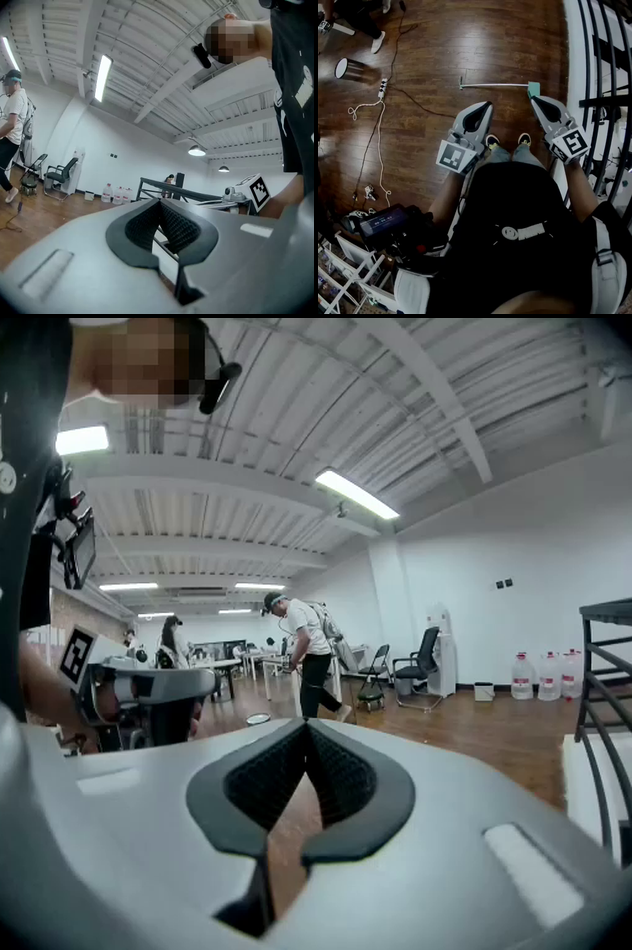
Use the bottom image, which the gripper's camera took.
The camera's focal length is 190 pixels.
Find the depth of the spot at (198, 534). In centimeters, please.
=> That's 257.7 centimeters.
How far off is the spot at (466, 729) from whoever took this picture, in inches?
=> It's 53.2 inches away.
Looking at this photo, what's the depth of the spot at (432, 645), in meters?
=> It's 2.183 meters away.
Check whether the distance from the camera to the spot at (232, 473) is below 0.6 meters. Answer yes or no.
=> no
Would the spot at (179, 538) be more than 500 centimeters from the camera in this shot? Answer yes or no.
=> no
